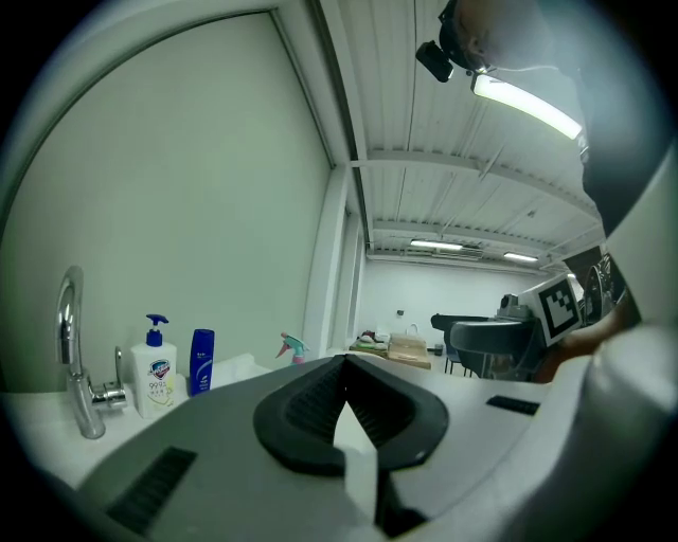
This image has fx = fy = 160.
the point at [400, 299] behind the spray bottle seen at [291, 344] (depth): 3.68 m.
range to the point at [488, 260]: 3.48 m.
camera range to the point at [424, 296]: 3.91 m.
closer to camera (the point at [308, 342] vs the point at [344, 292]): The point at [308, 342].
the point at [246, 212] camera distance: 0.61 m.
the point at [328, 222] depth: 1.48 m.
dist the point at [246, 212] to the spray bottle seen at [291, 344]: 0.58 m.
